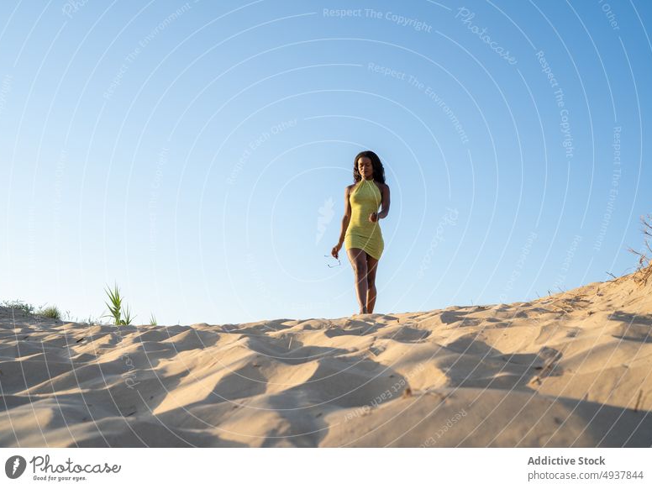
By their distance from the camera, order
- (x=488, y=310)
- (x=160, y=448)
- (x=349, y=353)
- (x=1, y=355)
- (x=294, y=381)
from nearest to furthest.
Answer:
(x=160, y=448), (x=294, y=381), (x=349, y=353), (x=1, y=355), (x=488, y=310)

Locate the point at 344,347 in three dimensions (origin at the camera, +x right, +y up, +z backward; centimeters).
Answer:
(12, -67, -349)

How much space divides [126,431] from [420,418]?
4.01 feet

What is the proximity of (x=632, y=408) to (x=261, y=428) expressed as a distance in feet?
4.73

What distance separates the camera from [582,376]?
2.35 metres

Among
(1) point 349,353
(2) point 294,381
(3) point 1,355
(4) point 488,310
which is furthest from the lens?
(4) point 488,310

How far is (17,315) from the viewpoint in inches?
318

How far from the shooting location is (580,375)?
2.37 meters

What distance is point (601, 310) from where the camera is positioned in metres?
3.83

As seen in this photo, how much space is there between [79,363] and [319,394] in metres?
2.04

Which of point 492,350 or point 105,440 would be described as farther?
point 492,350

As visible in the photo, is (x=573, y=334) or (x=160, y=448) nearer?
(x=160, y=448)

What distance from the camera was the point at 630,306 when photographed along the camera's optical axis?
12.6ft

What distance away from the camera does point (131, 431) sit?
2.25m

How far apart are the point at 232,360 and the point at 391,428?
136 centimetres

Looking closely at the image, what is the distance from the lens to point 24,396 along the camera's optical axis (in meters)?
2.91

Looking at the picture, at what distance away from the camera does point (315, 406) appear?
2.37 meters

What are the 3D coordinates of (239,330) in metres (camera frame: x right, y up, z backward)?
(-0.77, -0.77, -4.77)

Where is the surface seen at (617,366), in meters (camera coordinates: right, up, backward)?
(1.29, -0.54, -2.36)

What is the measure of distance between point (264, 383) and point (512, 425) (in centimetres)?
128

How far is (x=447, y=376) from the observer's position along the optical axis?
2.52 meters

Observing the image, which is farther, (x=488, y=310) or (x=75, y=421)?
(x=488, y=310)

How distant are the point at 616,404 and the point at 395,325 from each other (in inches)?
82.7
